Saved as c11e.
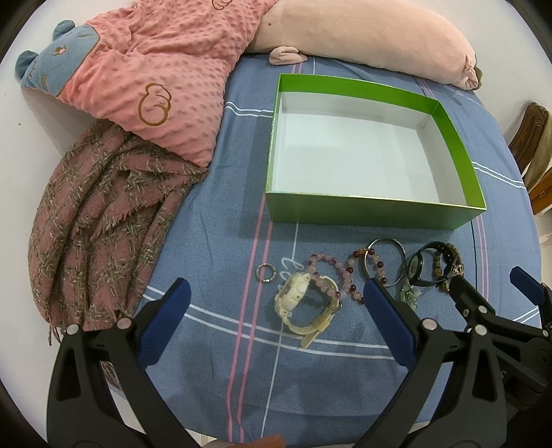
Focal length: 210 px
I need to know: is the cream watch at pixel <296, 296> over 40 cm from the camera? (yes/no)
no
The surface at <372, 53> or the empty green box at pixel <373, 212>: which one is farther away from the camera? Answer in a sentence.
Depth comparison of the surface at <372, 53> and the empty green box at pixel <373, 212>: the farther is the surface at <372, 53>.
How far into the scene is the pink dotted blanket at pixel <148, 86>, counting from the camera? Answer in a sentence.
The pink dotted blanket at pixel <148, 86> is at a depth of 18.2 cm.
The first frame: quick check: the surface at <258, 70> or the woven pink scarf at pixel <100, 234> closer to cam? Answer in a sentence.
Looking at the surface at <258, 70> and the woven pink scarf at pixel <100, 234>, what sits nearer the lens is the woven pink scarf at pixel <100, 234>.
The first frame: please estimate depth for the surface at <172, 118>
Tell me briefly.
The surface at <172, 118> is at a depth of 21.5 cm.
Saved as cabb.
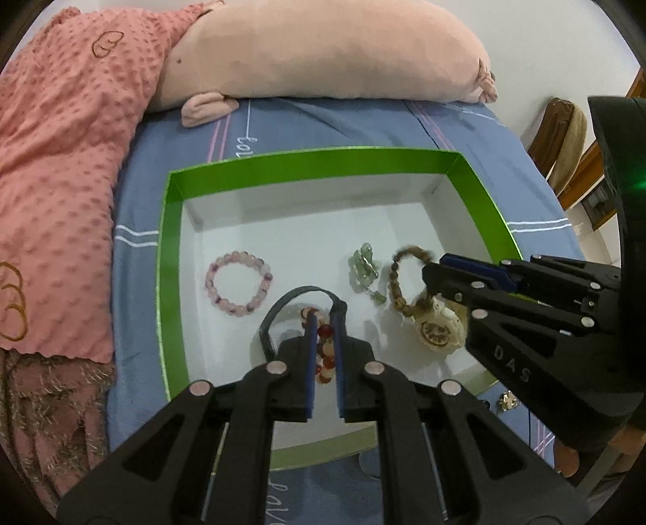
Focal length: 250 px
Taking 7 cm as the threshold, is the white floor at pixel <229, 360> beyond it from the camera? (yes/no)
yes
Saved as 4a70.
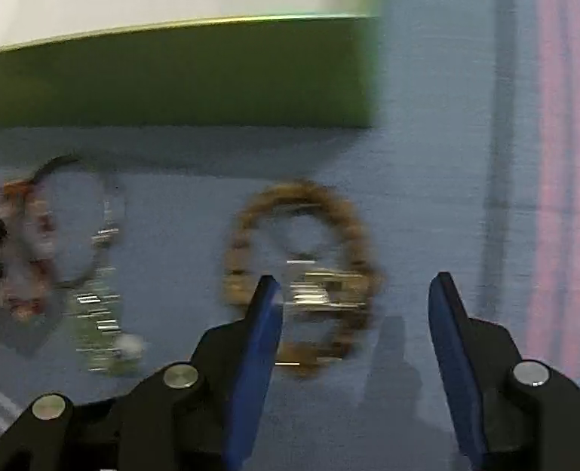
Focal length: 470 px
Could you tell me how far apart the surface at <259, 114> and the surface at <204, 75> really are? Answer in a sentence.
The distance separating the surface at <259, 114> and the surface at <204, 75> is roughly 3.6 cm.
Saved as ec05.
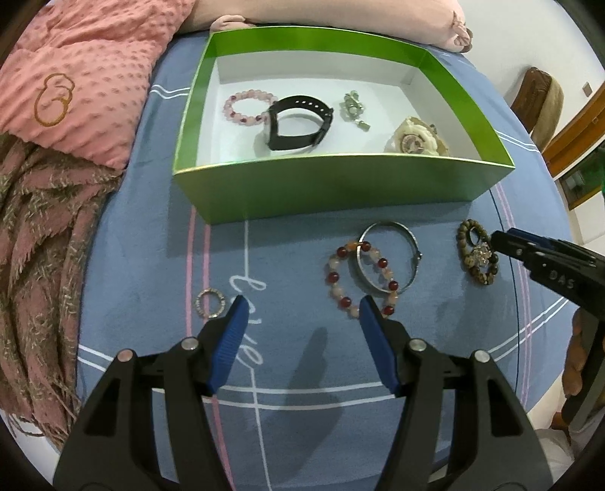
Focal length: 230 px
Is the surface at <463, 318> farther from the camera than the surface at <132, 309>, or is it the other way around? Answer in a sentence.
Of the surface at <463, 318> and the surface at <132, 309>, the camera is farther from the surface at <463, 318>.
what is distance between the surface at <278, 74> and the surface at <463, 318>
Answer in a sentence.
distance from the surface at <278, 74> to the surface at <463, 318> is roughly 34.0 cm
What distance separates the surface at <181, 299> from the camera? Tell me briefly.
The depth of the surface at <181, 299> is 15.4 cm.
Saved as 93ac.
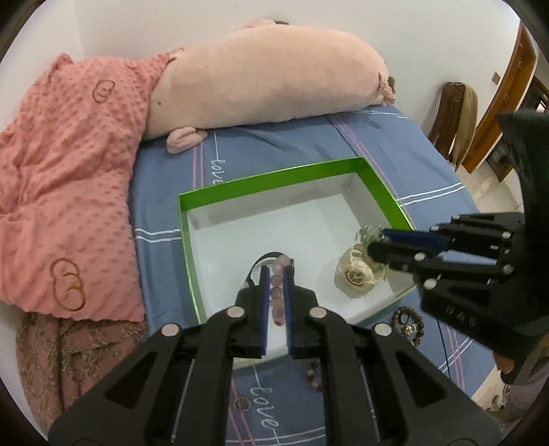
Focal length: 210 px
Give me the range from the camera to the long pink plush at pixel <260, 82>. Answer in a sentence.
As far as I can tell, the long pink plush at pixel <260, 82> is 34.9 cm from the camera.
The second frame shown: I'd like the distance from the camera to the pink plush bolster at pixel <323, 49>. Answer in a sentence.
Relative to the camera, the pink plush bolster at pixel <323, 49> sits at a depth of 25.3 cm.
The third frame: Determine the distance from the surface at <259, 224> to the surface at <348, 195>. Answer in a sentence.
The distance separating the surface at <259, 224> and the surface at <348, 195> is roughly 3.6 cm.
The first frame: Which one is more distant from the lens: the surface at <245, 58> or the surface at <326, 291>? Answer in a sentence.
Of the two, the surface at <245, 58> and the surface at <326, 291>, the farther is the surface at <245, 58>.
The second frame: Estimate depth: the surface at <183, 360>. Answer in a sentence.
From the lens, the surface at <183, 360> is about 13.3 cm away.
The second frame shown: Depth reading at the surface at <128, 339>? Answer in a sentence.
From the lens, the surface at <128, 339> is about 16.4 cm away.
